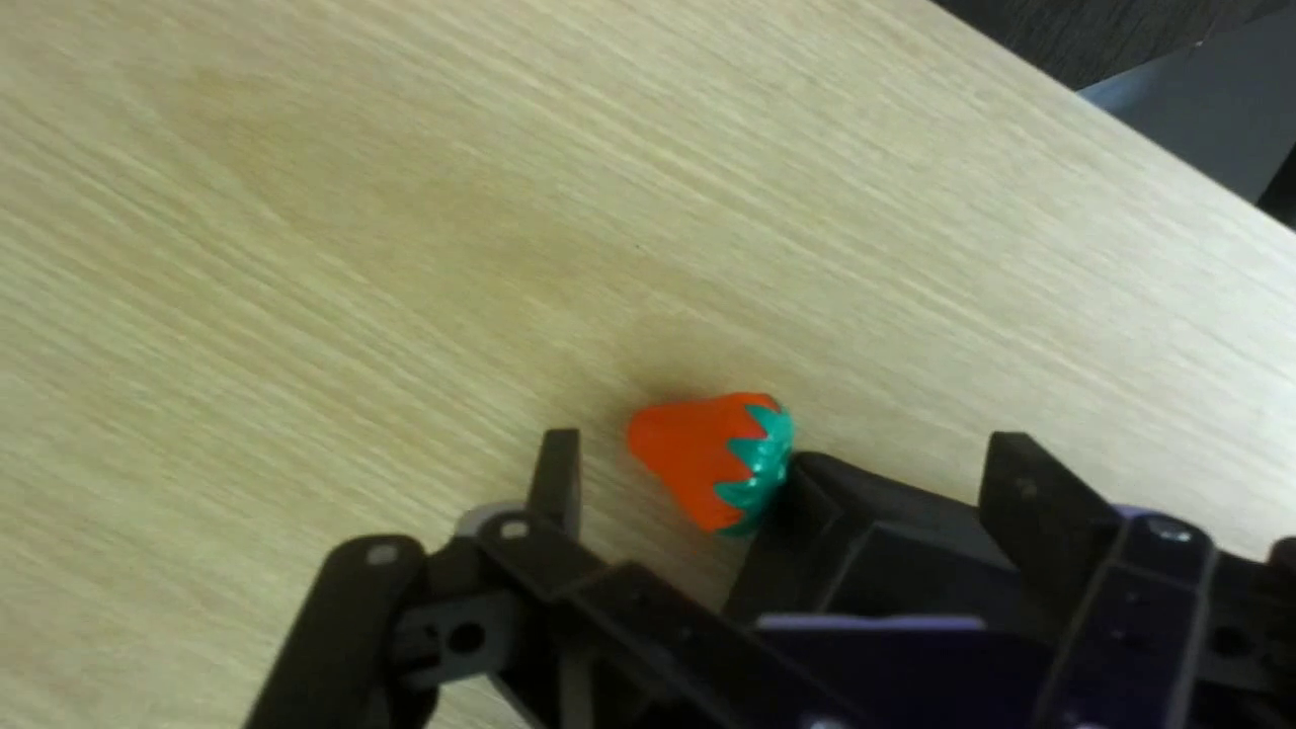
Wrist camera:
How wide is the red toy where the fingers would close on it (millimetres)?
around 40 mm
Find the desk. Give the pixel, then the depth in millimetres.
column 303, row 253, 237 mm
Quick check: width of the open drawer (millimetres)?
I can't spot any open drawer.
